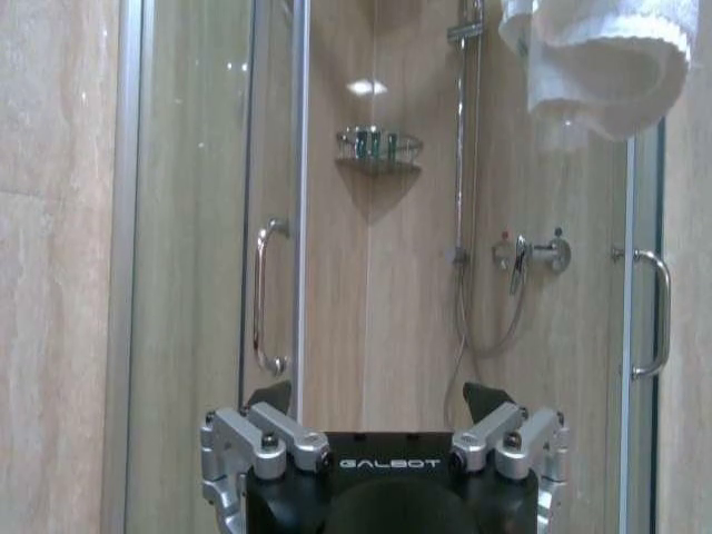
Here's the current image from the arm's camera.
i need the depth for the spot at (x=151, y=106)
Give it in centimetres. Use a full sentence.
From the viewpoint of this photo, the spot at (x=151, y=106) is 70.1cm away.
What is the depth separation between the spot at (x=591, y=100) and the spot at (x=395, y=175), the farther of the two? Give it in centimetres. Use a full sentence.
The distance from the camera to the spot at (x=395, y=175) exceeds that to the spot at (x=591, y=100) by 93.8cm.
Based on this photo, what's the distance between the spot at (x=450, y=151) and the spot at (x=503, y=89)? Give it in centimetres. Use a full sentence.
The direct distance between the spot at (x=450, y=151) and the spot at (x=503, y=89) works out to 20.5cm.
Measure how much further back the spot at (x=350, y=260) is relative to the spot at (x=87, y=371). Give it in centimetres. Use a full sentence.
Behind the spot at (x=87, y=371), at a greater camera distance, sits the spot at (x=350, y=260), by 62.9cm.
